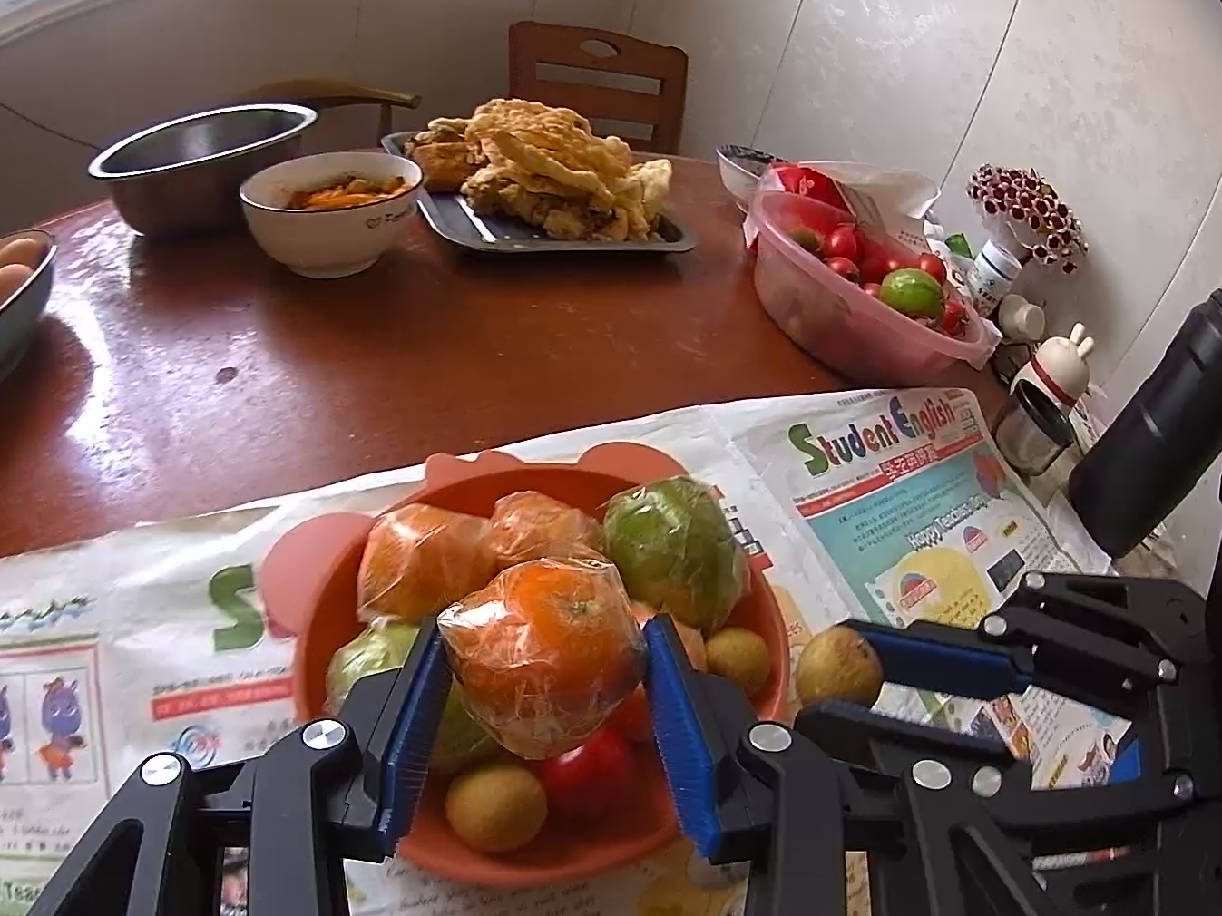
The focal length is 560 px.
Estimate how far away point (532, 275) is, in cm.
34.5
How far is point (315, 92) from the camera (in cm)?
79.7
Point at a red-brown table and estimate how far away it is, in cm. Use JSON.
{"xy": [271, 371], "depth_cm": 25.0}
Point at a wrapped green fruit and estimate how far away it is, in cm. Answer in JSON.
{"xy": [677, 548], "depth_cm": 16.6}
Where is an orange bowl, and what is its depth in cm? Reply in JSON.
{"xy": [544, 852], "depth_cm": 13.0}
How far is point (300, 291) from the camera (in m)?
0.296
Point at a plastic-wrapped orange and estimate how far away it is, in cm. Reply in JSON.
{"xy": [544, 654], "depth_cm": 10.5}
